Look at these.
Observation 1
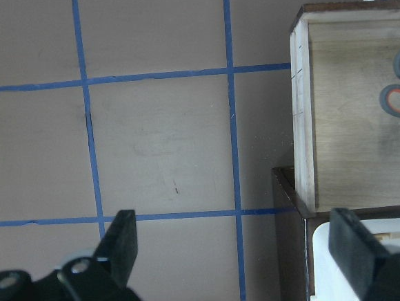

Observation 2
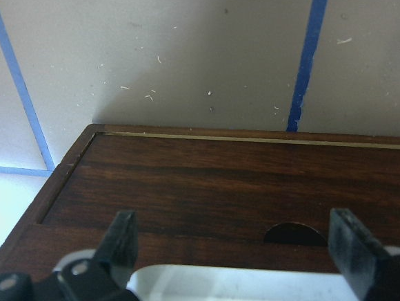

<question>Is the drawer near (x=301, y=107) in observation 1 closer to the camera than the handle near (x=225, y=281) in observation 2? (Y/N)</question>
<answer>N</answer>
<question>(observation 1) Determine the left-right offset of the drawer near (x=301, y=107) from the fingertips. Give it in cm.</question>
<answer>right: 8.8 cm</answer>
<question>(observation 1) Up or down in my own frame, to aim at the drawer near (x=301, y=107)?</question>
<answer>up</answer>
